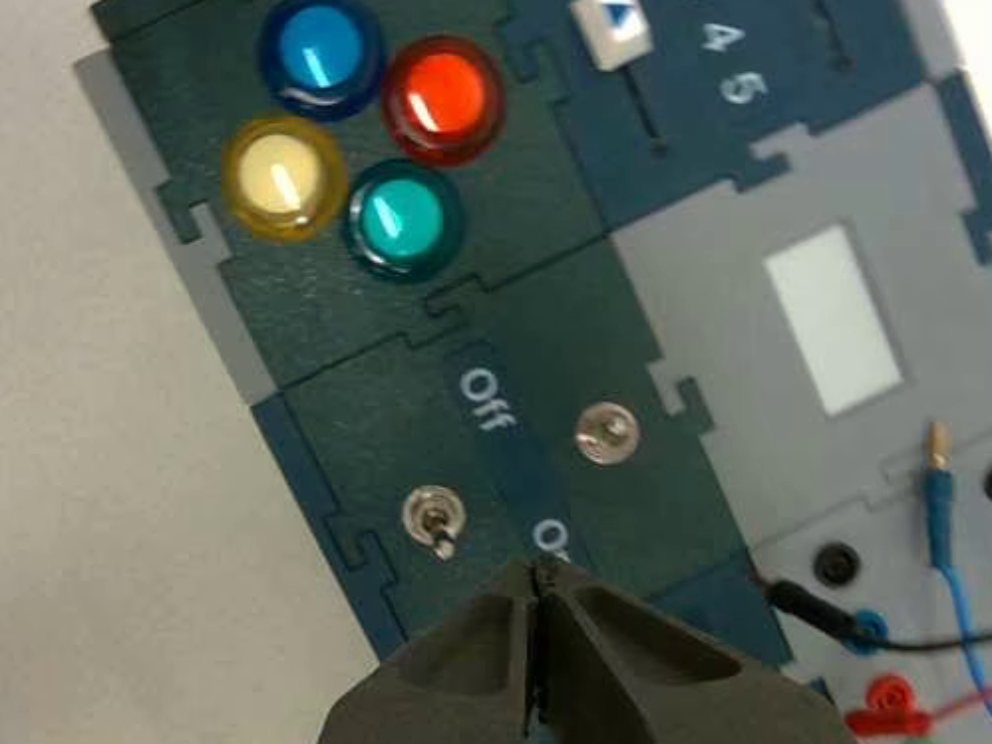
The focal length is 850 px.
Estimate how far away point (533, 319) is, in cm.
23.0
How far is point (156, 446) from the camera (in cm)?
31.3
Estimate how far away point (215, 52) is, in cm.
21.7
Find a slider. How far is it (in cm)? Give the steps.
Position in the image: (617, 20)
Edge pixels: (584, 39), (642, 13)
Size in pixels = √((642 - 584)² + (39 - 13)²) = 64 px
Actual size ≈ 1.6 cm
Distance from the camera = focal length × actual size / size in pixels = 850 × 1.6 / 64 = 21.2 cm
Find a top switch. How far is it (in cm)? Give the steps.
Position in the image: (609, 436)
Edge pixels: (577, 419), (636, 449)
Size in pixels = √((636 - 577)² + (449 - 419)²) = 66 px
Actual size ≈ 1.8 cm
Distance from the camera = focal length × actual size / size in pixels = 850 × 1.8 / 66 = 23.2 cm
